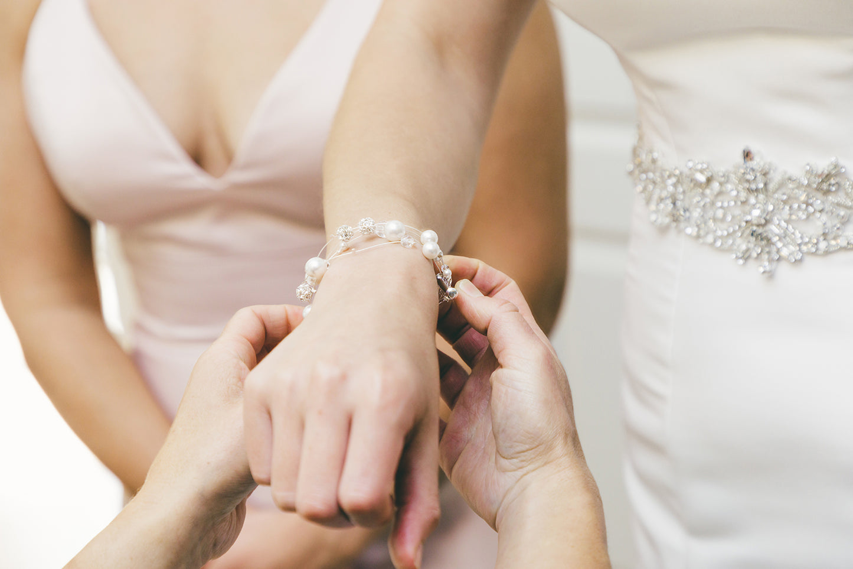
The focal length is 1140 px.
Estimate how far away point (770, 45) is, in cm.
59.3
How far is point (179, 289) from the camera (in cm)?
80.9
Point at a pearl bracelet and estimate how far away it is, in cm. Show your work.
Position in the image: (391, 237)
Edge pixels: (308, 260), (439, 248)
Span in pixels = √((439 − 308)² + (260 − 248)²) = 132 px
Physical span ≈ 6.4 cm
Depth = focal length × physical span / span in pixels = 1140 × 6.4 / 132 = 55.3 cm
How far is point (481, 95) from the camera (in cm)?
66.7
